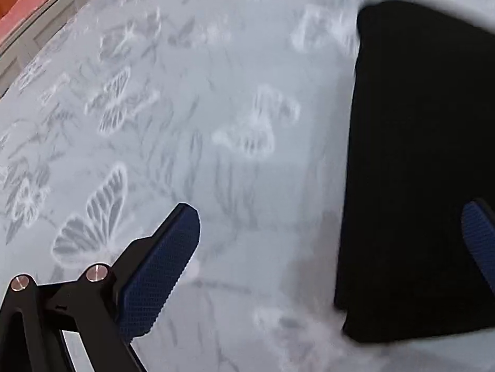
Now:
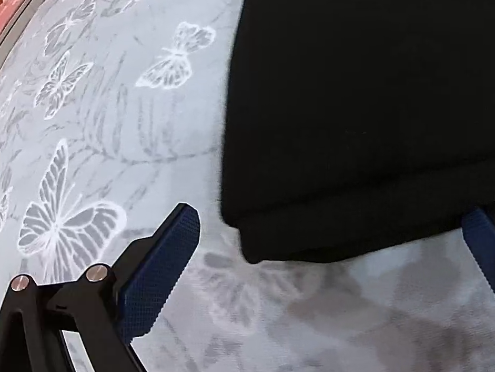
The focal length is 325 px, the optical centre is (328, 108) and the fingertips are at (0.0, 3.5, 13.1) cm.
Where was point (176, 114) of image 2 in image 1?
[258, 184]
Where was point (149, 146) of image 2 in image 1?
[227, 207]
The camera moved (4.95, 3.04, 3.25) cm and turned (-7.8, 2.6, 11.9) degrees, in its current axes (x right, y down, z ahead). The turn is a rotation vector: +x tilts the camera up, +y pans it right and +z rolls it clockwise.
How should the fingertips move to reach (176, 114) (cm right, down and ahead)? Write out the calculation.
Match in image 1: (258, 184)
Lens distortion: too large to triangulate
Depth by eye ~ 20.1 cm
Right of the camera ~ -10.2 cm
Down from the camera ~ 0.4 cm
From the fingertips = (right, down, depth) - fingertips = (-10.2, 0.4, 20.1) - (0.0, 3.5, 13.1) = (-10.2, -3.1, 7.0) cm
Between the fingers? no
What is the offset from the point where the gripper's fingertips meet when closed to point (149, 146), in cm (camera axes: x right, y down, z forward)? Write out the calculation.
Match in image 1: (227, 207)
Lens distortion: too large to triangulate
Depth by eye ~ 19.1 cm
Right of the camera ~ -11.9 cm
Down from the camera ~ 2.5 cm
From the fingertips = (right, down, depth) - fingertips = (-11.9, 2.5, 19.1) - (0.0, 3.5, 13.1) = (-11.9, -1.0, 6.0) cm
Between the fingers? no
